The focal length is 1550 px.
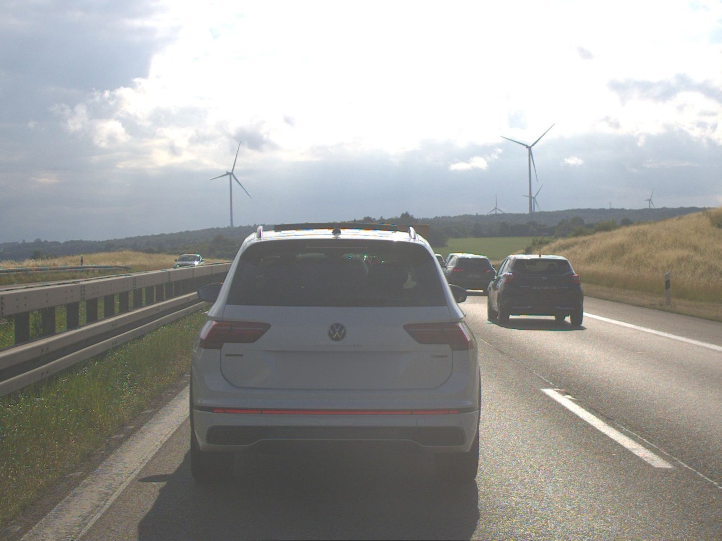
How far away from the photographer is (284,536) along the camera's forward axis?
8407 millimetres

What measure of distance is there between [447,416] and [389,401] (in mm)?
428

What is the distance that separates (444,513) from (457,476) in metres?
0.24

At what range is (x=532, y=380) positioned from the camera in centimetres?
1799

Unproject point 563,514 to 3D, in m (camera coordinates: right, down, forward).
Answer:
(1.17, 1.41, 8.98)

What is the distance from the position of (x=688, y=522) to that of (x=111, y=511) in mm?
3315

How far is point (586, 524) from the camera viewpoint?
28.1ft

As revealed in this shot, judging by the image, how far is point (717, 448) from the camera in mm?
12006

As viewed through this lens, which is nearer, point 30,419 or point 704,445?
point 30,419

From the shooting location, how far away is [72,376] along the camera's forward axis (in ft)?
44.5

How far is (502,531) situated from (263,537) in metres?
1.29

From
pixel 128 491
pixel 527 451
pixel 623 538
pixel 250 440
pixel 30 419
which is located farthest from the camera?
pixel 527 451

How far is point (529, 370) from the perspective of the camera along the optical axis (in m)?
19.4

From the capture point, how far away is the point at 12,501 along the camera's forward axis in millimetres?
8862

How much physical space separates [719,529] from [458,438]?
5.04ft

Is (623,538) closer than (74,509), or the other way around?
(623,538)

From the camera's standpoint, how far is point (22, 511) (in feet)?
29.3

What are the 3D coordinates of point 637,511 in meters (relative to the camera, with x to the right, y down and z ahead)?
(1.63, 1.41, 9.14)

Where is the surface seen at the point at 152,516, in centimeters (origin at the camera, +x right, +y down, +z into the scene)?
(-118, 139, 878)

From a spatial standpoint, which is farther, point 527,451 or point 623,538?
point 527,451

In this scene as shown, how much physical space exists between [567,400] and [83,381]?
5.07 metres

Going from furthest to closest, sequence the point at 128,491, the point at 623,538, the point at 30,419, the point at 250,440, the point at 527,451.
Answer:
1. the point at 527,451
2. the point at 30,419
3. the point at 128,491
4. the point at 250,440
5. the point at 623,538

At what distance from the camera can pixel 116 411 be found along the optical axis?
1298cm
